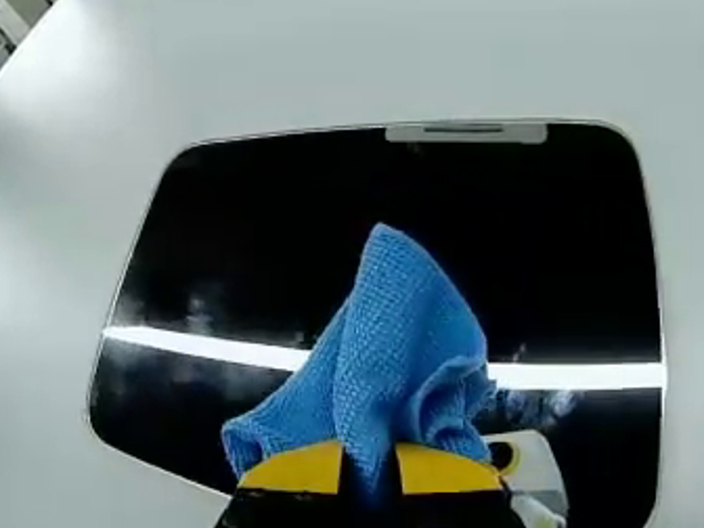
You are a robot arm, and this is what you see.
So how far away from us is the blue cloth near (384, 365) in this picture, in inches? 4.3 inches
So how far away from us is pixel (409, 344) in this picture, in inches? 4.5 inches
So how far away from us is pixel (407, 438) in this picture, in inches? 4.2 inches
So how far away from us is pixel (66, 474) in this picture, in inches? 6.8 inches
So how far away from us is pixel (5, 334) in this picture, in inches? 9.1 inches
So how far away from us is pixel (468, 78) in this picture, in inches? 7.8 inches
distance camera pixel (432, 405)
I need it in inches. 4.3 inches
